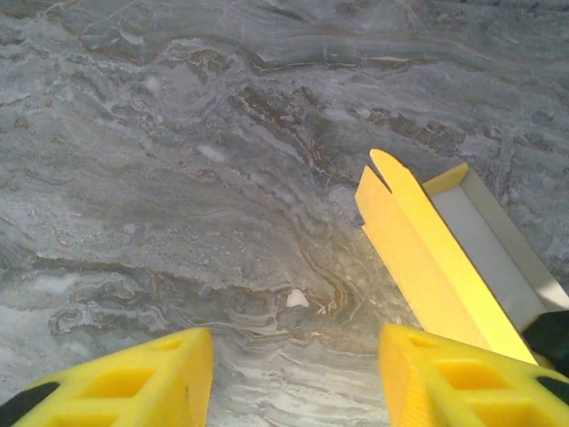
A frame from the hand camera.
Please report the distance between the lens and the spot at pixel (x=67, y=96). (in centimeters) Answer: about 38.0 centimeters
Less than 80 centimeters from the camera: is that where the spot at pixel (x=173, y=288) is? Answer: yes
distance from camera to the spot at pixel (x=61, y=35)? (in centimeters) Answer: about 40.3 centimeters
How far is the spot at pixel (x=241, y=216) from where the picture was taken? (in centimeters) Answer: about 36.3 centimeters
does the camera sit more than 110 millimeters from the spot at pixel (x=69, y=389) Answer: no
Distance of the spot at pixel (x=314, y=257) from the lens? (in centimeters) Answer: about 35.9 centimeters
